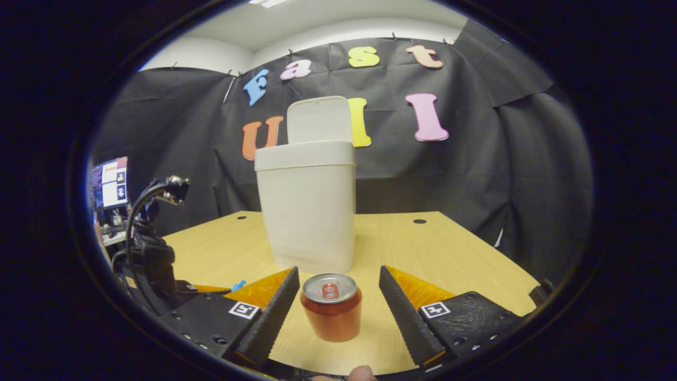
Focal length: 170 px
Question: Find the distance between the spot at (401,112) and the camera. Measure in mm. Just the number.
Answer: 670

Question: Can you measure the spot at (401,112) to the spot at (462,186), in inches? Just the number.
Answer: 19.3

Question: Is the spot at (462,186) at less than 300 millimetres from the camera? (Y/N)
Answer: N

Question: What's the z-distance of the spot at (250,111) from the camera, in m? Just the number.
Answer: 0.902

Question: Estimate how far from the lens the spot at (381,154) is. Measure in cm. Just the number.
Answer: 73.0

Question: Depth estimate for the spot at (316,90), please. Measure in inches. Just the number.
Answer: 30.7

